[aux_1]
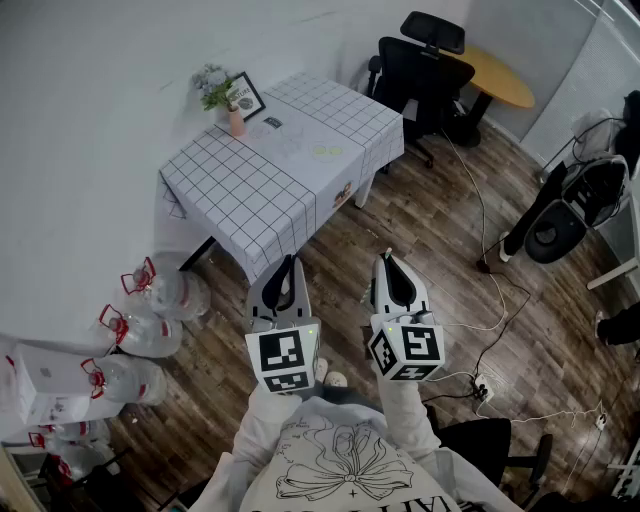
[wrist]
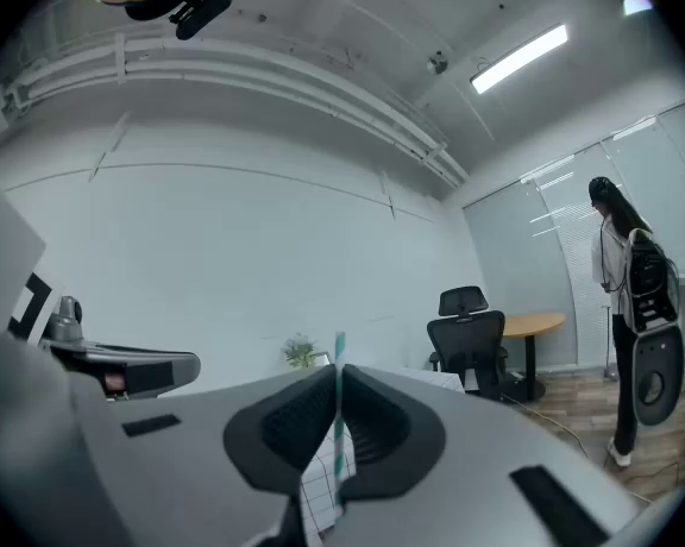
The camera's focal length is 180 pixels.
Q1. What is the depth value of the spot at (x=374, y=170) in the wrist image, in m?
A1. approx. 1.93 m

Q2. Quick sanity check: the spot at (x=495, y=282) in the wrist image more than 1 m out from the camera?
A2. yes

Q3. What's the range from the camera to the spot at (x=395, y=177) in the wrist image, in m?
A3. approx. 2.15 m

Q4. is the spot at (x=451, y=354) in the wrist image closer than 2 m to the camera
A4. yes

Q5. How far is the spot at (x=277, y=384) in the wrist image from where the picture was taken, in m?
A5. approx. 0.08 m

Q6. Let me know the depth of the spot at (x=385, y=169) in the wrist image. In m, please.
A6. approx. 2.09 m

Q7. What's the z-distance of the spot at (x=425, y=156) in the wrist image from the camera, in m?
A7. approx. 1.85 m

